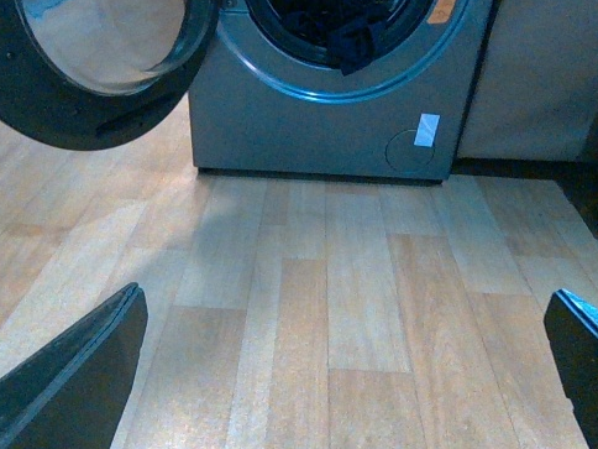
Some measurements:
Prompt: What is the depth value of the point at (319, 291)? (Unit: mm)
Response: 903 mm

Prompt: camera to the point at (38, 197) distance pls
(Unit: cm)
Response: 106.1 cm

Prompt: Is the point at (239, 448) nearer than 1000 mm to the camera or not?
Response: yes

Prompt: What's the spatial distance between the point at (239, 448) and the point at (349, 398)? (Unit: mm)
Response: 172 mm

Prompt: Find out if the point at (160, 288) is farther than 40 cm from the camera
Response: yes

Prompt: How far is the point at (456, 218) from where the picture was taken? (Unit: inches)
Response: 43.1 in

